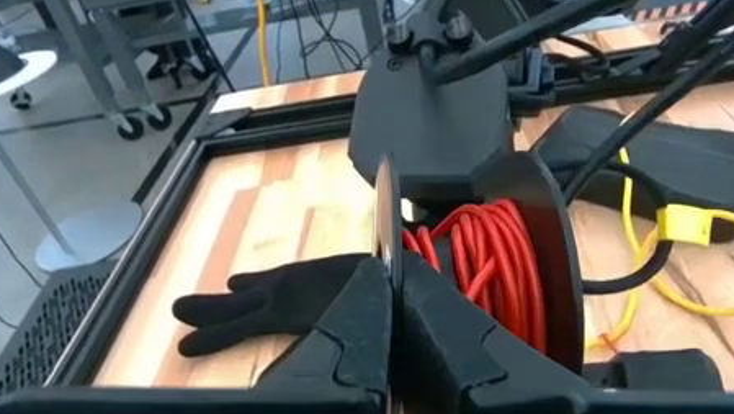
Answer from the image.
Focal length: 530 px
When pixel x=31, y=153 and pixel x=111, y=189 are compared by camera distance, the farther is pixel x=31, y=153.
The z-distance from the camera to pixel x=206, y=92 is 2.79 m.
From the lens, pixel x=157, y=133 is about 2.51 m away.
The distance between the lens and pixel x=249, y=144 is 0.62 m.
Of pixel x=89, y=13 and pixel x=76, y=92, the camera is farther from pixel x=76, y=92.
